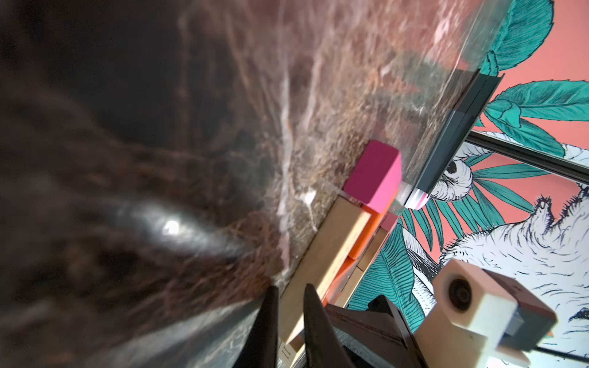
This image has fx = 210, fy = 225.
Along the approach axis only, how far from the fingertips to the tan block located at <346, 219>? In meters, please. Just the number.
0.018
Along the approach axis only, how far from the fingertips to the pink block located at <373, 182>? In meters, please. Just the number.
0.023
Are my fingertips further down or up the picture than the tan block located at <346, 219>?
down
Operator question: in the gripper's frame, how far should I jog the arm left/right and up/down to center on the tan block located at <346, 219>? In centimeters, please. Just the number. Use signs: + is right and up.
[2.8, 2.7]
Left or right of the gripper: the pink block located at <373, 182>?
right
